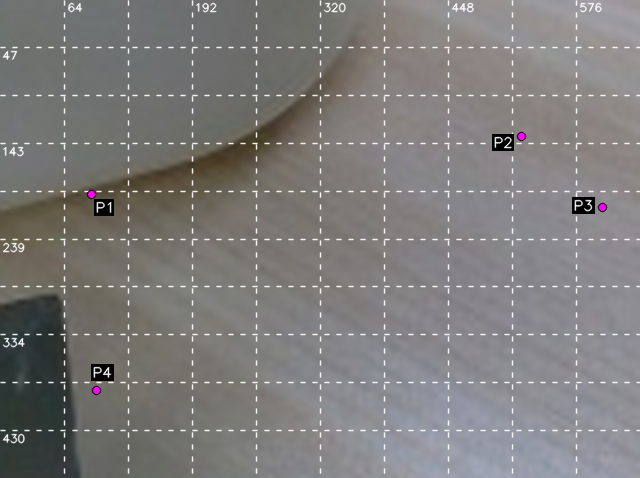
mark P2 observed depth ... 12.4 centimetres
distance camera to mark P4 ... 11.0 centimetres
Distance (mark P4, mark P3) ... 6.3 centimetres
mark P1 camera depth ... 12.3 centimetres
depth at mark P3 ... 11.7 centimetres
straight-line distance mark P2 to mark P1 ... 5.4 centimetres
